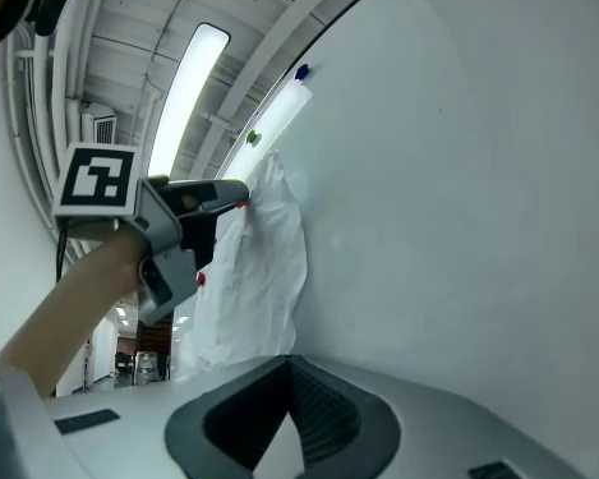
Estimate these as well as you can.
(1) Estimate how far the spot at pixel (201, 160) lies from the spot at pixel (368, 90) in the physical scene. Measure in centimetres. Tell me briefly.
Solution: Around 177.7 cm, point to point.
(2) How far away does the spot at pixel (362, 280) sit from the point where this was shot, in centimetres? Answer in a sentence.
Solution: That's 9.4 cm.
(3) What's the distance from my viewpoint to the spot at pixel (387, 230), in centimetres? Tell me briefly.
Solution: Estimated at 9.1 cm.
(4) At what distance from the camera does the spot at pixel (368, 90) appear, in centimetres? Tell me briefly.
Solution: 13.0 cm or so.
